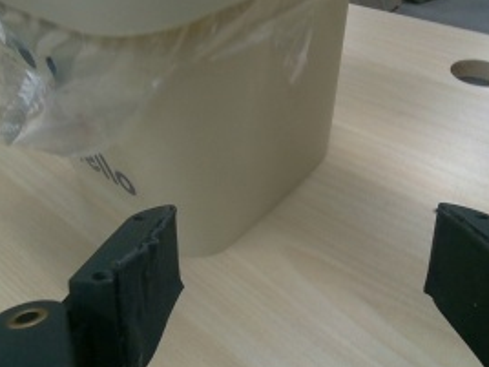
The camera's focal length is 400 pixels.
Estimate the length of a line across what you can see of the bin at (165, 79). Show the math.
Real size ≈ 17.7 cm
Opposite edges: (0, 118), (331, 118)
Size in the image = 331 - 0 = 331 px
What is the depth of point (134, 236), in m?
0.082
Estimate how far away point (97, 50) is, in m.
0.132
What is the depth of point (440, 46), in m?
0.389
